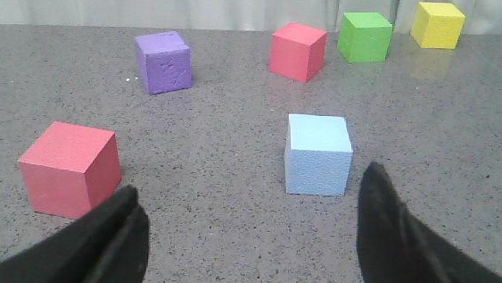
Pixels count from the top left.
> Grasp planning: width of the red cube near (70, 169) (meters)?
From the image, the width of the red cube near (70, 169) is estimated at 0.092m.
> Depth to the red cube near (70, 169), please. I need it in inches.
From the viewpoint of this photo, the red cube near (70, 169) is 14.5in away.
